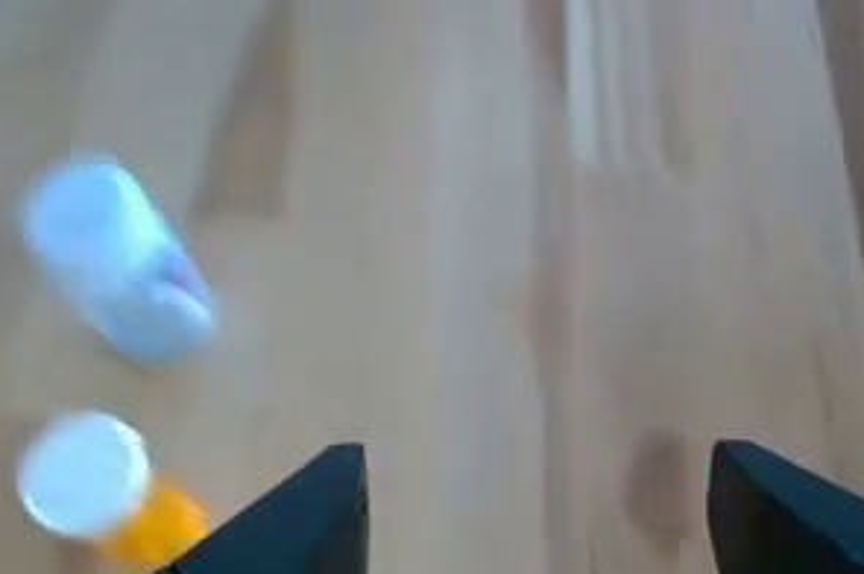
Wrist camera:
Using depth, how far is the small yellow bottle at x=109, y=505 from the white-capped bottle at x=103, y=241 (meters)?
About 0.071 meters, straight-line.
Please identify which of the small yellow bottle at x=109, y=505 and the white-capped bottle at x=103, y=241 is nearest the camera.
The small yellow bottle is the nearer one.
need width of the white-capped bottle at x=103, y=241
Answer in meters.
My estimate is 0.033 meters.
